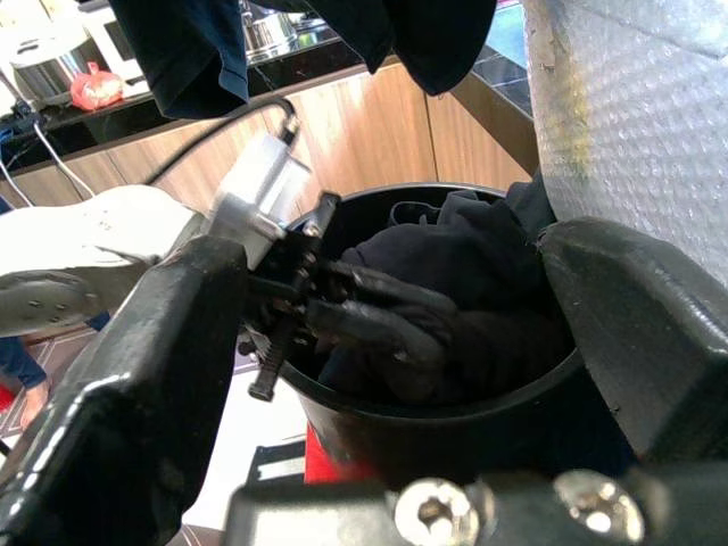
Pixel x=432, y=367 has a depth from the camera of 25 centimeters.
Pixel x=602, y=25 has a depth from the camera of 20 centimeters.
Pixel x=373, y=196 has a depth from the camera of 47 centimeters.
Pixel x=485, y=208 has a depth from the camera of 33 centimeters.
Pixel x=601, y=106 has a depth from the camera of 22 centimeters.
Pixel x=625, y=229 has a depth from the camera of 8 centimeters.
